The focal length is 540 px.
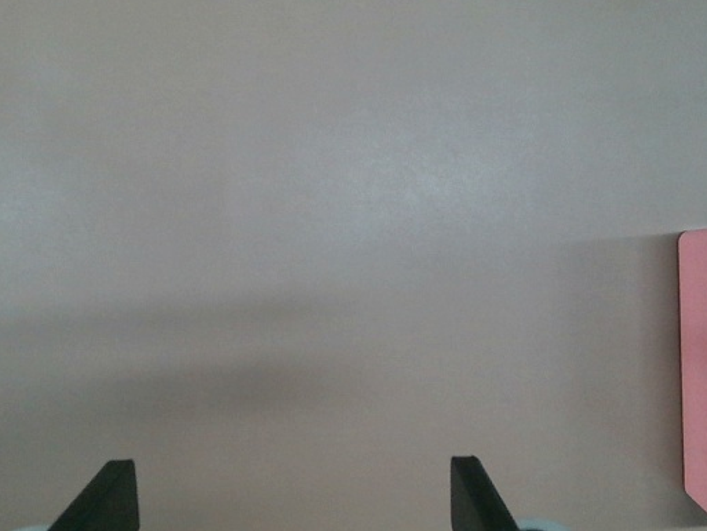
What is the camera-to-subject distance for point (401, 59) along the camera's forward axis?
0.58 meters

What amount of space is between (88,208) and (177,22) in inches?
8.82

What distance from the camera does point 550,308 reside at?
0.60 m

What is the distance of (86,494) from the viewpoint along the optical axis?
0.12 meters

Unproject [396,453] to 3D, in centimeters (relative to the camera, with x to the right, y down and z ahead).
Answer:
(4.8, 21.2, 60.4)

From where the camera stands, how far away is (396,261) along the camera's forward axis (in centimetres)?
59.2

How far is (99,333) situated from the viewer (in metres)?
0.58

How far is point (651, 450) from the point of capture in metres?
0.62

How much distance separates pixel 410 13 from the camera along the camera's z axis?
22.65 inches

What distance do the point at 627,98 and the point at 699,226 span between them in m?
0.16

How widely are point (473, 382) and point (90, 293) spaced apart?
44.0 centimetres

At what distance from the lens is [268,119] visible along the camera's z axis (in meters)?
0.58

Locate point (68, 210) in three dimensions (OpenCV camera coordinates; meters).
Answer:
(-0.315, -0.061, 0.574)

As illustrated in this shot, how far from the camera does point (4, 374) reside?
1.906 feet

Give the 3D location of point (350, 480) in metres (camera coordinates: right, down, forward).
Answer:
(-0.003, 0.245, 0.604)

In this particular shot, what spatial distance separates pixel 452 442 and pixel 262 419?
217mm

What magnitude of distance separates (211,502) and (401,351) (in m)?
0.28
